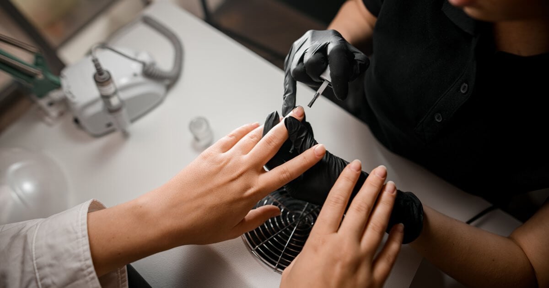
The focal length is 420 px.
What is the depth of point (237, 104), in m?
0.62
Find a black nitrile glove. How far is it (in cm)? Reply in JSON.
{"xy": [329, 175], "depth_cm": 46.2}
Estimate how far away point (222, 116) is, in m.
0.61
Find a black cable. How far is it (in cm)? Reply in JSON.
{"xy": [481, 214], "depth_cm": 52.3}
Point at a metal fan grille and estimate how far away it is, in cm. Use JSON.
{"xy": [282, 230], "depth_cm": 49.1}
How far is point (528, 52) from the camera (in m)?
0.42
